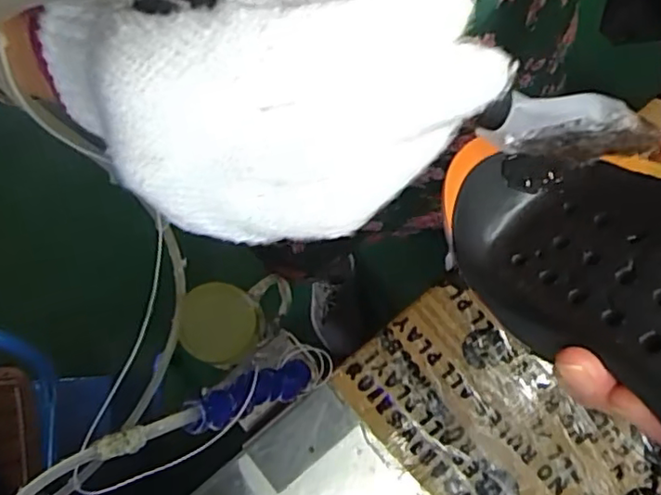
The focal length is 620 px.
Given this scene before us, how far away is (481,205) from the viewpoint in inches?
10.07

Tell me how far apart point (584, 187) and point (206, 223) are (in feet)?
0.497

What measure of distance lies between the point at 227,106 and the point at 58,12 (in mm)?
101

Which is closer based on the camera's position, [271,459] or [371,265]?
[271,459]

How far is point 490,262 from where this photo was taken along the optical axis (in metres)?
0.249

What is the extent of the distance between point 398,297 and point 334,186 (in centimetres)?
106.6

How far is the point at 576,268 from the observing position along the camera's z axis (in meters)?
0.229

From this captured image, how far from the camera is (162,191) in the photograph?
0.569ft

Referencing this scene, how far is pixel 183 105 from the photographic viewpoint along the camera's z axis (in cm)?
15.7

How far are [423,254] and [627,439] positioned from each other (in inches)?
30.71

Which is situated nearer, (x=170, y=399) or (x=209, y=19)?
(x=209, y=19)

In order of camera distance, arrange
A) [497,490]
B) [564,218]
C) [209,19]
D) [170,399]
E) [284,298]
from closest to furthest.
[209,19] → [564,218] → [497,490] → [284,298] → [170,399]

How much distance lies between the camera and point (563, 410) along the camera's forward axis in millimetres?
482

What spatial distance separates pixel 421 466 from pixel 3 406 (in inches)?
23.62

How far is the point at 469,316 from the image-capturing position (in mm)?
507

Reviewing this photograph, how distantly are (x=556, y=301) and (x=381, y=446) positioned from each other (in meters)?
0.302

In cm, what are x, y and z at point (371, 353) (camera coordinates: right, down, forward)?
(3.4, 8.9, 50.5)

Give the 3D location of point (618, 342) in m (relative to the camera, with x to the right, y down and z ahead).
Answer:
(0.093, 0.031, 0.195)

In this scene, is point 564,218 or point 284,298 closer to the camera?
point 564,218

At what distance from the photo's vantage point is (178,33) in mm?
154

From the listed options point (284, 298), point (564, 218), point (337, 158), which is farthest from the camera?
point (284, 298)

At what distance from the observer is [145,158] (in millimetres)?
166

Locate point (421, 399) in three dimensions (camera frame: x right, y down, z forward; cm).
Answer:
(7.5, 12.4, 49.3)
